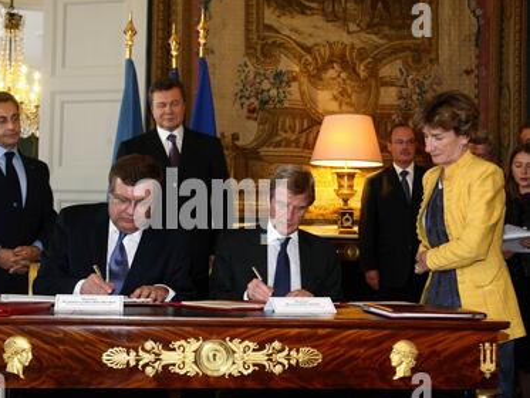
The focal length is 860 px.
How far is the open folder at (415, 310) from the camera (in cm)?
233.4
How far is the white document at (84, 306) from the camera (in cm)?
235.5
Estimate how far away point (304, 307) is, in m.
2.436
